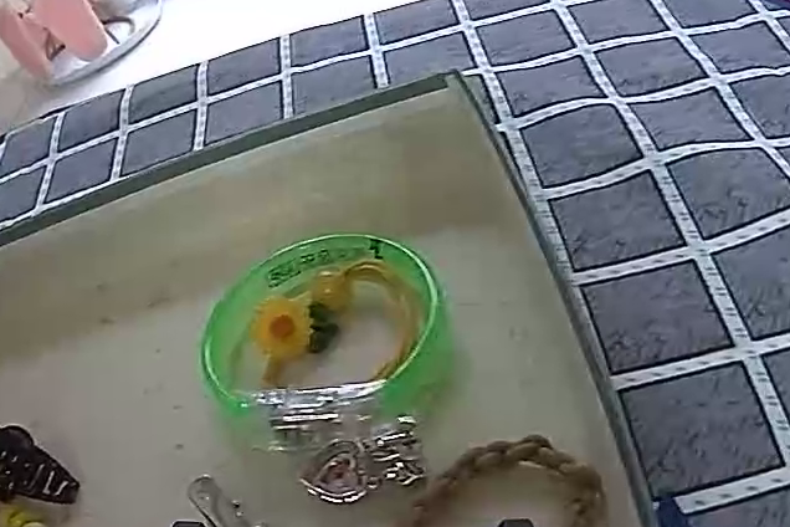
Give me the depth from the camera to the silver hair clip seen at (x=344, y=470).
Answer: 7.9 inches
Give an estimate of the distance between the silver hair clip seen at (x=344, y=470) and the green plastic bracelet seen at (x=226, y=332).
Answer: 2.4 inches
